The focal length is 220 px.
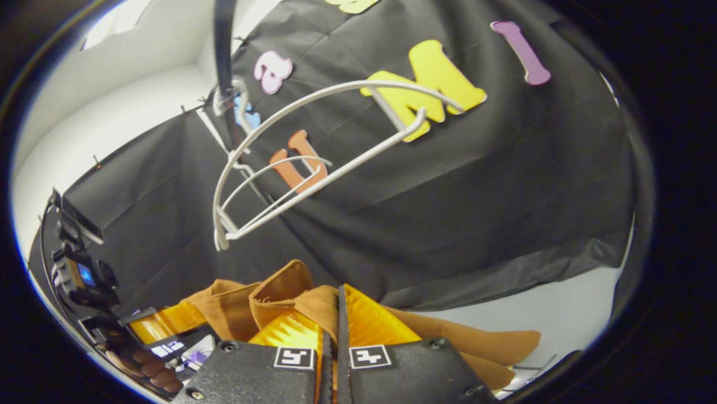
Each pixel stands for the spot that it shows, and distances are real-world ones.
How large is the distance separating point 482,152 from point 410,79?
36.0 centimetres

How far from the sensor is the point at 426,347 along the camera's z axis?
6.2 centimetres

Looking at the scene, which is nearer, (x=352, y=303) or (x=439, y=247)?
(x=352, y=303)

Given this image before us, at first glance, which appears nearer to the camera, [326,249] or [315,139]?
[315,139]

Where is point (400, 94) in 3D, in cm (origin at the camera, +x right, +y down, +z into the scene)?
(15.1, -40.4, 63.0)

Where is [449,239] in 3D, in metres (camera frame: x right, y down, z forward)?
(0.396, 0.182, 0.868)

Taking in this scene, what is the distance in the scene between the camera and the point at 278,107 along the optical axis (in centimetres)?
81.5

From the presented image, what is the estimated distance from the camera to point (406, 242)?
36.15 inches

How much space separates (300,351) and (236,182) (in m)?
1.094

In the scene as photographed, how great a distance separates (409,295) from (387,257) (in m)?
0.365

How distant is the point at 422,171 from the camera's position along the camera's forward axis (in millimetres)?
758

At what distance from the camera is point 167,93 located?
1191mm

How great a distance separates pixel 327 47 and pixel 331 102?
26.1 cm

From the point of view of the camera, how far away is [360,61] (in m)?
0.607

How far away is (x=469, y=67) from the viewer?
19.38 inches

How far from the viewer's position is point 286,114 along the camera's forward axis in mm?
814

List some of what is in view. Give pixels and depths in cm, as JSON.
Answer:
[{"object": "brown garment", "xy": [283, 287], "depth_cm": 12.7}]

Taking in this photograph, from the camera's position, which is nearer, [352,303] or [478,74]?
[352,303]
